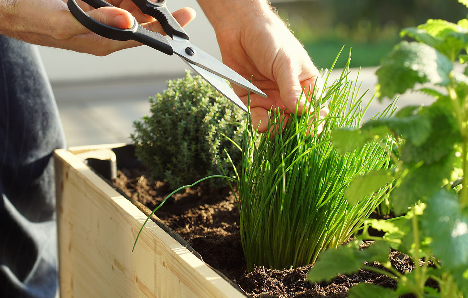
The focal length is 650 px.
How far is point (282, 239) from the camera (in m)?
0.952
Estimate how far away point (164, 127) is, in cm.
127.9
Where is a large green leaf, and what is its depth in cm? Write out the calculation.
Pixel: (347, 259)
Edges: (309, 272), (389, 247)
Apparent size = sqrt((389 - 309)^2 + (272 - 247)^2) = 84 px
True size: about 8.7 cm
Distance from the camera = focal length * true size / apparent size = 650 * 8.7 / 84 = 67.3 cm
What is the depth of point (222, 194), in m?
1.266
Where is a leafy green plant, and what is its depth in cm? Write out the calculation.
Pixel: (304, 182)
Edges: (248, 266), (362, 94)
Apparent size = sqrt((362 - 248)^2 + (266 - 94)^2) = 206 px
True size: about 29.9 cm
Distance from the camera = focal length * true size / apparent size = 650 * 29.9 / 206 = 94.3 cm
